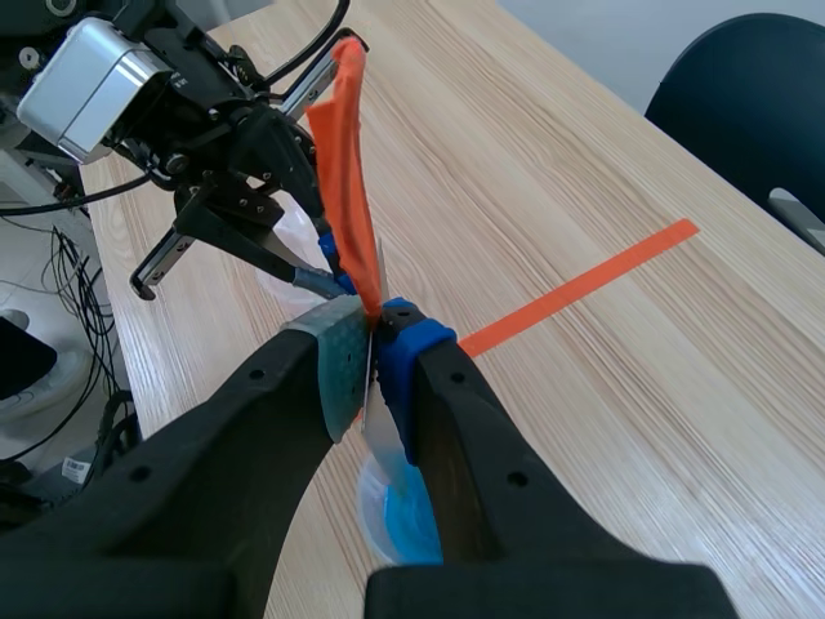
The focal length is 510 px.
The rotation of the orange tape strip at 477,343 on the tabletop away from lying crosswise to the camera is 27 degrees.
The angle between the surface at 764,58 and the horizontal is 59 degrees.
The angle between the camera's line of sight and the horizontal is 59 degrees.
